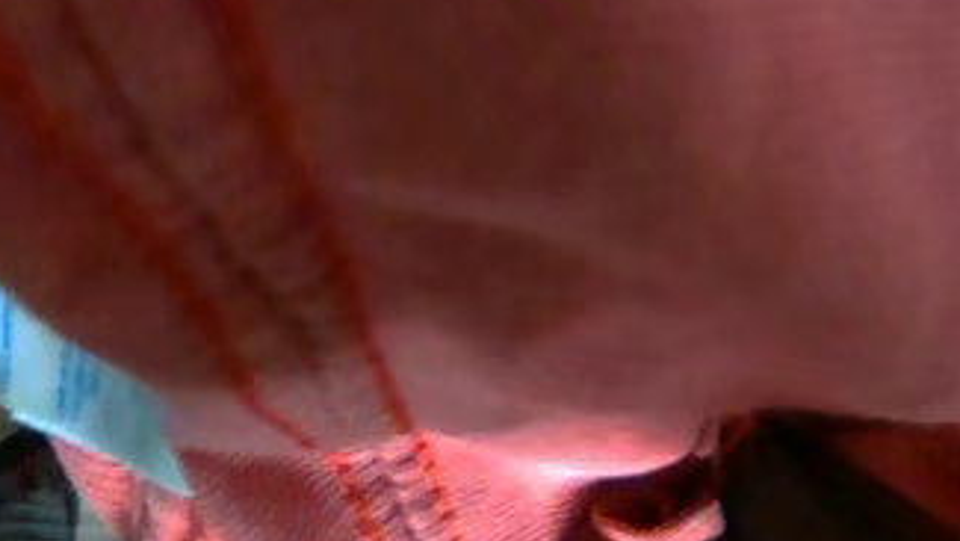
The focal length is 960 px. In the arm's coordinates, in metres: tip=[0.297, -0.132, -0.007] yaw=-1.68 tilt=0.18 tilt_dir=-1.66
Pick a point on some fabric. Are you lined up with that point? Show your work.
Fabric: at (577, 28)
Where the gripper would land: (393, 474)
Offset right in the image ≈ 0.014 m
Offset up in the image ≈ 0.048 m
Image right, in the arm's axes = (cos(yaw), sin(yaw)) = (cos(-1.68), sin(-1.68)) = (-0.109, -0.994)
Image up, in the arm's axes = (-sin(yaw), cos(yaw)) = (0.994, -0.109)
Move = offset right × image right + offset up × image up = 0.014 × (-0.109, -0.994) + 0.048 × (0.994, -0.109) = (0.046, -0.019) m
New position = tip + move = (0.297, -0.132) + (0.046, -0.019) = (0.343, -0.151) m
Distance to move = √(0.046² + (-0.019)²) = 0.050 m
Lined up (within 0.02 m)? 0.050 ≥ 0.02, so no
